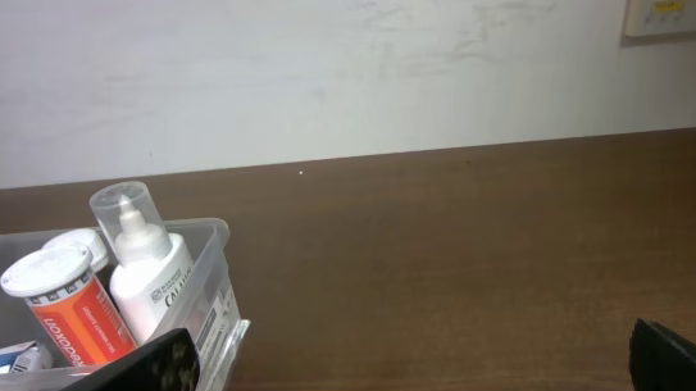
With respect to the gripper tips, the lateral displacement of the container near (x=204, y=232) is 0.135 meters to the left.
Depth-wise, along the approach, the container near (x=204, y=232) lies in front of the fingers by 0.180 meters.
For alignment with the white cap near (x=54, y=266), the direction of travel is left.
